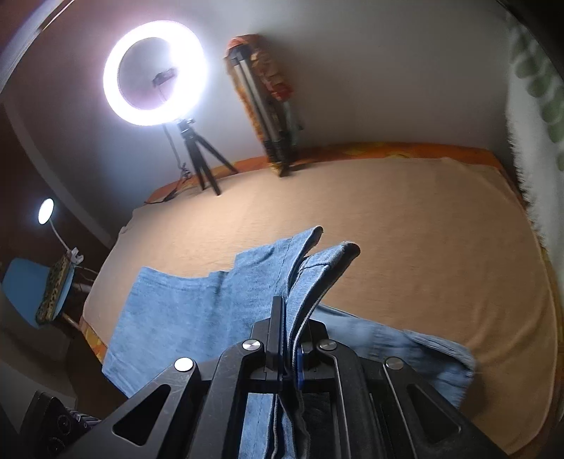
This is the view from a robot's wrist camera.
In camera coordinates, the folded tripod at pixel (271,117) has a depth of 38 centimetres.
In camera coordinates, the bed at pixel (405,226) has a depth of 28 centimetres.
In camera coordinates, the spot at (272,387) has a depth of 6 centimetres.
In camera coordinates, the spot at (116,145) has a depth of 57 centimetres.
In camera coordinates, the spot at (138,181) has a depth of 71 centimetres.
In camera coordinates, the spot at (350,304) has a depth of 24 centimetres.
